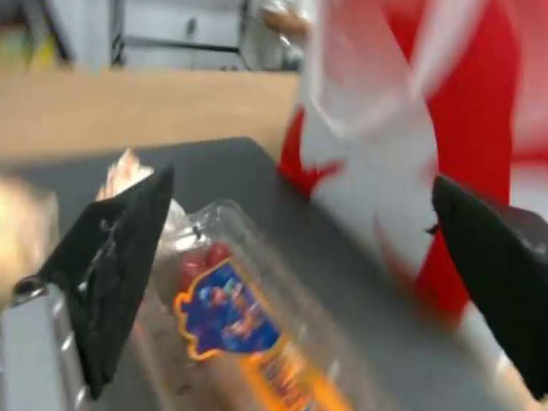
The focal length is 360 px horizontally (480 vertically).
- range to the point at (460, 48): 234 millimetres
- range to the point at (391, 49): 259 millimetres
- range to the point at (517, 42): 222 millimetres
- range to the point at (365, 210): 348 millimetres
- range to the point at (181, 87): 632 millimetres
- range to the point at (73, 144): 444 millimetres
